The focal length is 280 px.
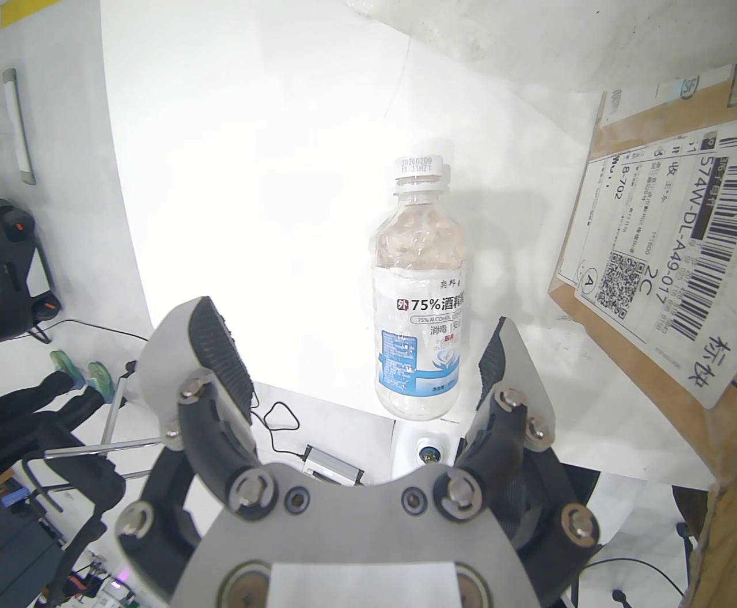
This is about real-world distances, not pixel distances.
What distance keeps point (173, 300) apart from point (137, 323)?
1254mm

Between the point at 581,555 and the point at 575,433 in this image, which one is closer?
the point at 581,555

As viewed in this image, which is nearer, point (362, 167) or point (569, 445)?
point (362, 167)

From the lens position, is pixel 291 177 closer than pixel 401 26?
No

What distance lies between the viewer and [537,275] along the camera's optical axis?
0.20 metres

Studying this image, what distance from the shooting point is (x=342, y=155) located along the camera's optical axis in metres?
0.20

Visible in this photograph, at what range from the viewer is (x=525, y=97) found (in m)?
0.16

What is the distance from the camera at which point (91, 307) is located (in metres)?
1.30

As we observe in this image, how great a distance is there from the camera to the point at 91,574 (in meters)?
2.74

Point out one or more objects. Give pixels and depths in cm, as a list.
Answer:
- bottle (419, 300): 15.5 cm

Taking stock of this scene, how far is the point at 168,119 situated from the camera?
0.749 feet

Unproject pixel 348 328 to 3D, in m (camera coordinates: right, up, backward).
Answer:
(-0.010, -0.021, -0.262)

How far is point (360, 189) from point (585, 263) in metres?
0.16

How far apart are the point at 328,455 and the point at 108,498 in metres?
0.91

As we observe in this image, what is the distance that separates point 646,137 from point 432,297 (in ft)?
0.40

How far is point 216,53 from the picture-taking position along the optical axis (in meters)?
0.20

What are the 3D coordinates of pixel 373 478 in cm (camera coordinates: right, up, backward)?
(6.1, -74.6, -117.4)

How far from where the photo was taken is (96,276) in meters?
1.21
